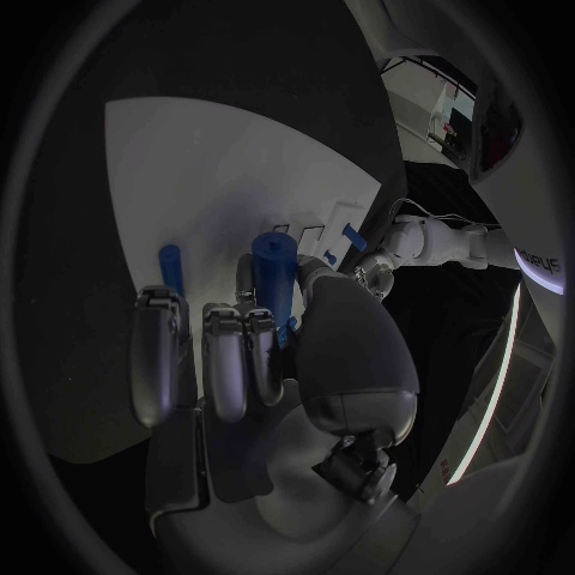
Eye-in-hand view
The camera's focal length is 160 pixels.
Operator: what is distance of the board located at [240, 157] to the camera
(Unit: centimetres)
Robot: about 8.3 centimetres
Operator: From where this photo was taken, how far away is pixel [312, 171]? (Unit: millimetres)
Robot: about 127 millimetres
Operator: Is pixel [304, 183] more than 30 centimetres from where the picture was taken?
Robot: nope
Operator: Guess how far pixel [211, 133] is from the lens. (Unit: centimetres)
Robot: about 6.4 centimetres
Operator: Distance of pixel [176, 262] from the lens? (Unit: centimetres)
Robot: about 8.3 centimetres
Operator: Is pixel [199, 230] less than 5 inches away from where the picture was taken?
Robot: yep
